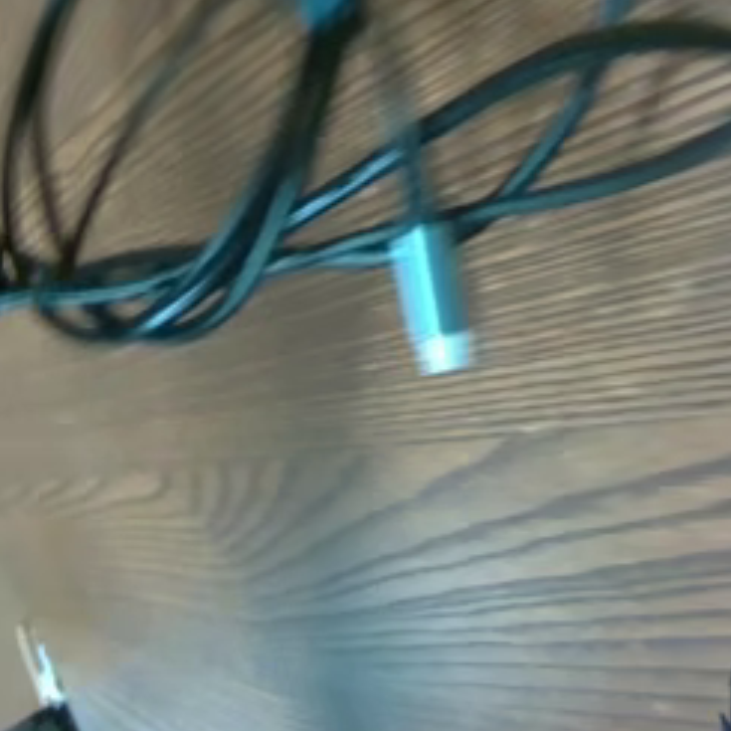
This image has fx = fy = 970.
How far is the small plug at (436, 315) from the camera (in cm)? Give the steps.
Physical size ~ 4.1 cm
Endpoints: (416, 224), (448, 370)
Apparent size = sqrt((448 - 416)**2 + (370 - 224)**2) = 149 px
Depth = focal length * physical size / apparent size = 970 * 4.1 / 149 = 26.7 cm
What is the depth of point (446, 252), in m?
0.26
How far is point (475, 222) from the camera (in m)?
0.25
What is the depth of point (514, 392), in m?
0.26
